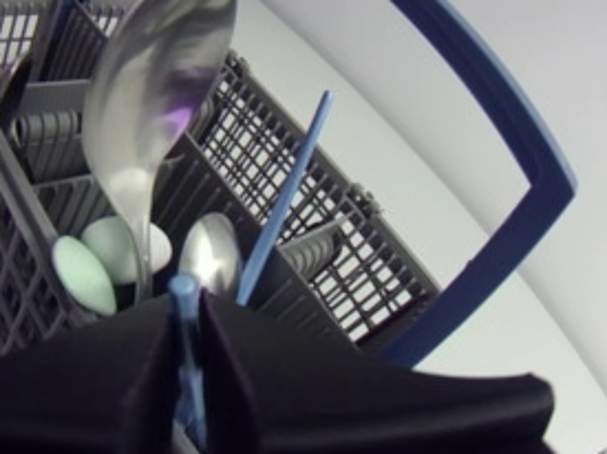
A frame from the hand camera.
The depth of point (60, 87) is 18 cm.
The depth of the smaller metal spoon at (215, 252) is 16 cm.
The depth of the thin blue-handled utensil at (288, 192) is 17 cm.
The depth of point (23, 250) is 14 cm.
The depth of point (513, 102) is 12 cm.
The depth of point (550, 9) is 53 cm.
